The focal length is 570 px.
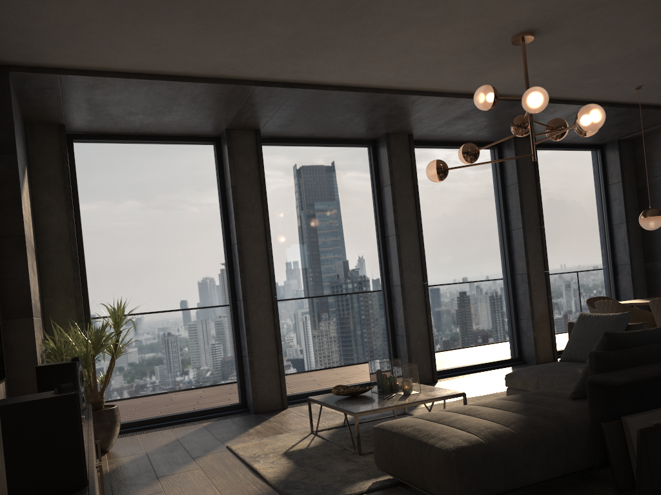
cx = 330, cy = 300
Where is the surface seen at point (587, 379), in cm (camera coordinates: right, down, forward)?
(135, 42, 300)

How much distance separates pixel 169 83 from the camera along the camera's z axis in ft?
15.3

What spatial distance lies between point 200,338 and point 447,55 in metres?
3.65

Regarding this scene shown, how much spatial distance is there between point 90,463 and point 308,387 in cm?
432

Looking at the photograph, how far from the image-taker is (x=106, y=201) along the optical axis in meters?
5.76

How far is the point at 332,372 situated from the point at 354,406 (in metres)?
2.50

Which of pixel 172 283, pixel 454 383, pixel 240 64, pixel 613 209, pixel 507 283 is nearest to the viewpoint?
pixel 240 64

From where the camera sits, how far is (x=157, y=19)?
12.3 feet

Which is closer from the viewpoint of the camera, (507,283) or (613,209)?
(507,283)

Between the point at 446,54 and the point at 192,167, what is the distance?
2.87 meters

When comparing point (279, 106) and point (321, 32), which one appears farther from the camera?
point (279, 106)

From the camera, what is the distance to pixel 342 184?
6.80 m

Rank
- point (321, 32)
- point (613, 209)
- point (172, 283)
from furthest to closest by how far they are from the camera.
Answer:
point (613, 209) > point (172, 283) > point (321, 32)

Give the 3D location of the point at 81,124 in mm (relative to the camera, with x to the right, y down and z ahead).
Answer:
(-2370, -1665, 5415)

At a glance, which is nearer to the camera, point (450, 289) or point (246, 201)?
point (246, 201)

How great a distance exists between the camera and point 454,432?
2936 millimetres

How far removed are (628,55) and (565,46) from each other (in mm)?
798

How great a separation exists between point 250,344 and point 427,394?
7.45 feet

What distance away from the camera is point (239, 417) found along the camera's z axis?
585 cm

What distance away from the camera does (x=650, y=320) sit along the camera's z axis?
5.56 m

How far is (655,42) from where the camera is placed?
4.94 meters

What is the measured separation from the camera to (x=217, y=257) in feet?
20.3

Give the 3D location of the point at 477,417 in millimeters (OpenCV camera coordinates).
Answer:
(828, 661, 3200)
